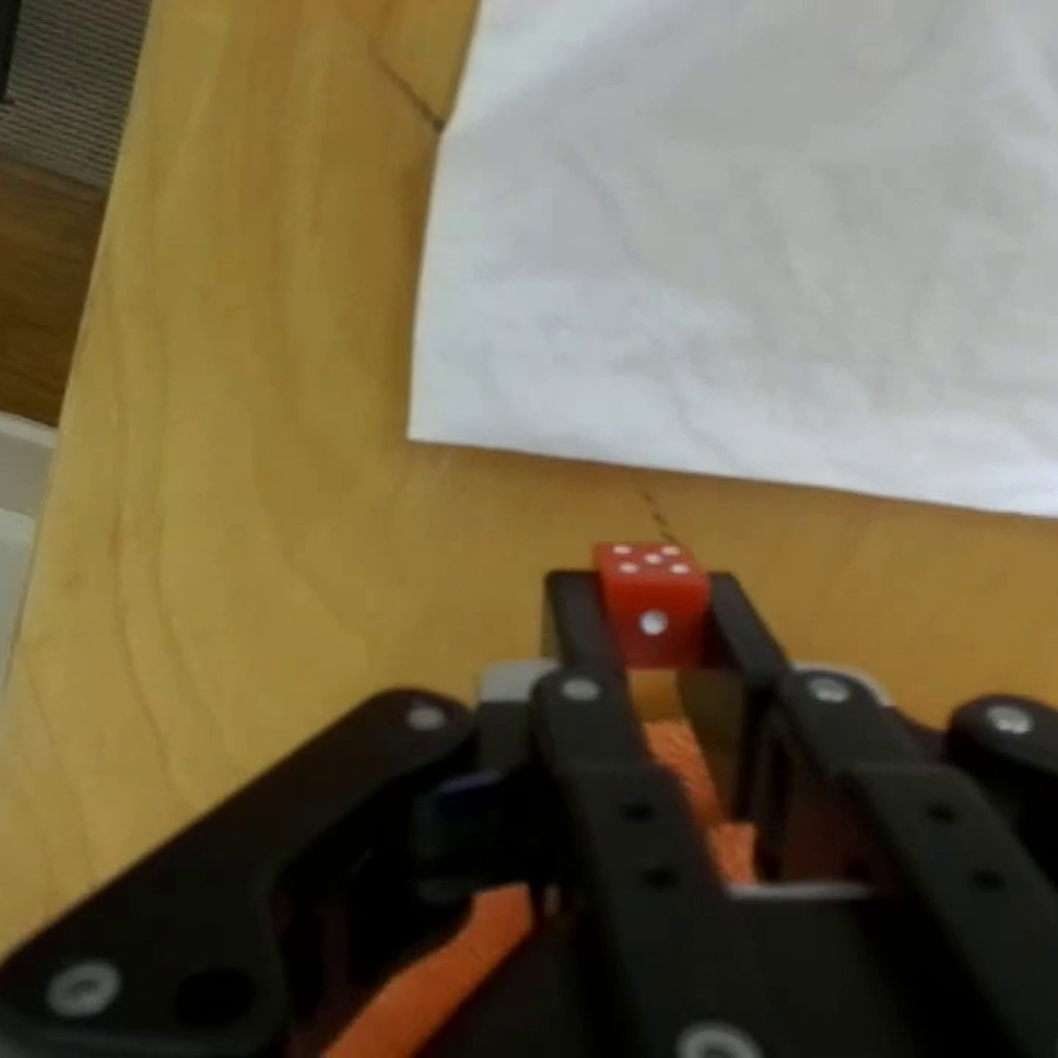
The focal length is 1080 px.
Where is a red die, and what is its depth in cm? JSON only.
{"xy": [653, 582], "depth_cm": 15.7}
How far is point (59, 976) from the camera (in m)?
0.083
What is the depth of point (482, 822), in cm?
12.1
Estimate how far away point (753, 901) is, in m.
0.094
